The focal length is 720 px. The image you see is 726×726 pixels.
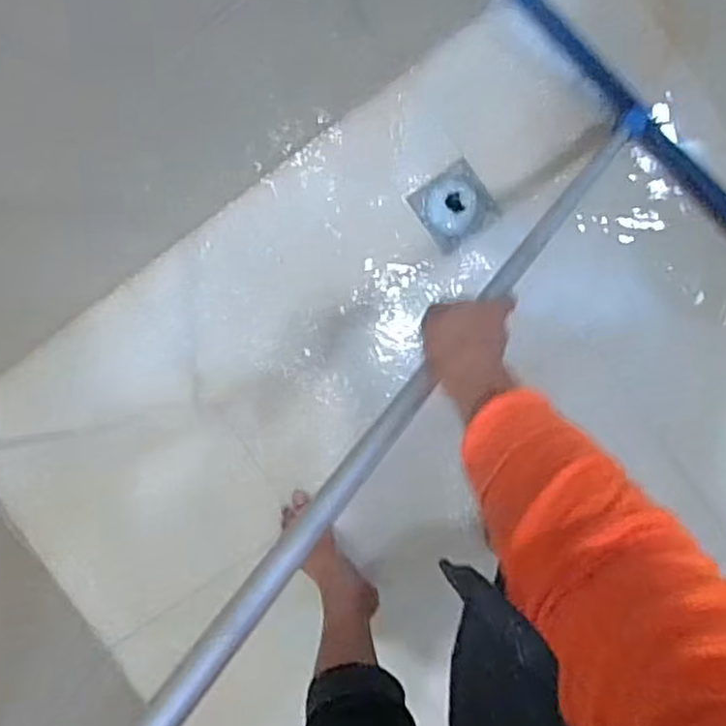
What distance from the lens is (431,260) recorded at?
1209 mm

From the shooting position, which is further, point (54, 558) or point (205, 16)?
point (54, 558)

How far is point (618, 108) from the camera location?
1085 millimetres

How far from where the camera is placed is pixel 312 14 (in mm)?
1104

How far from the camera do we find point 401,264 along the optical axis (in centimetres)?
121.5

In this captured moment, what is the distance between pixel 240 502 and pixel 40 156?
0.679 metres

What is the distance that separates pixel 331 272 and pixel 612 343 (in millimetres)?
513

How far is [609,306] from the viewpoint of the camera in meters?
1.227

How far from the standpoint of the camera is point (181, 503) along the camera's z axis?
135.2 centimetres

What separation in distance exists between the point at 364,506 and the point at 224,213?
0.576 metres

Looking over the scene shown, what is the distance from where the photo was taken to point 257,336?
1.262m

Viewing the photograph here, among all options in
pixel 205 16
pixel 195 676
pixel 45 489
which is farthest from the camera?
pixel 45 489

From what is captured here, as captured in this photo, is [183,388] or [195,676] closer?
[195,676]

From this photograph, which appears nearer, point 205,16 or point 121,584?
point 205,16

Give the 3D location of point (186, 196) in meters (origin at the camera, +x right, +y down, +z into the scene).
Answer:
(-0.299, -0.288, 1.210)

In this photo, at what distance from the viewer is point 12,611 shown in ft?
4.483

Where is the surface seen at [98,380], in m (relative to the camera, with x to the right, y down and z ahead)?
(-0.479, 0.027, 1.329)

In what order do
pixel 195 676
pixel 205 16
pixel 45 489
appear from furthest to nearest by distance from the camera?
pixel 45 489
pixel 205 16
pixel 195 676

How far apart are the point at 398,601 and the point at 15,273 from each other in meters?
0.879

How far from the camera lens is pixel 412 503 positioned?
131.7 centimetres

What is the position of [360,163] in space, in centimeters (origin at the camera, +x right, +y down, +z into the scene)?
(-0.3, -34.1, 118.5)

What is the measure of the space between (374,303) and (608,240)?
0.408 meters

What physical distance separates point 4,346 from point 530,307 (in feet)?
3.102
